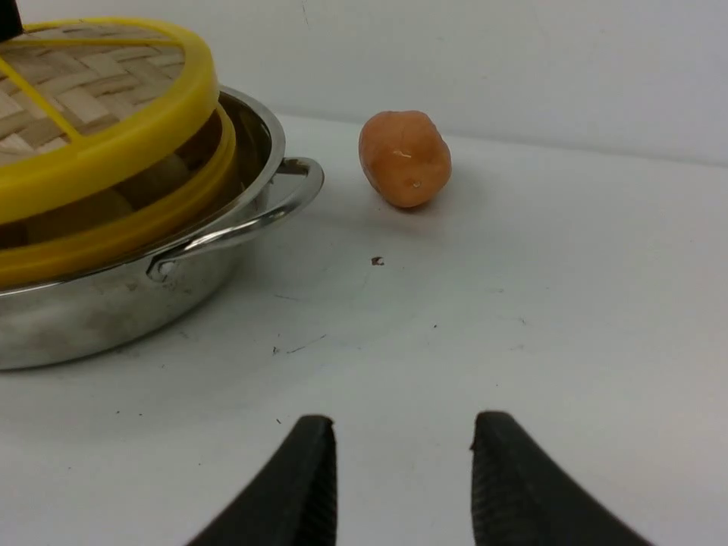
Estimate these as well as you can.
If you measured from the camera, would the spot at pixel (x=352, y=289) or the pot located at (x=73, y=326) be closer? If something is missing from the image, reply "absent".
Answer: The pot located at (x=73, y=326)
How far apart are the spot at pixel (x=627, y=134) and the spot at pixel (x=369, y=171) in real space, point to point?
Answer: 200 millimetres
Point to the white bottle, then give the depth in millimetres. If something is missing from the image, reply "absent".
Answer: absent
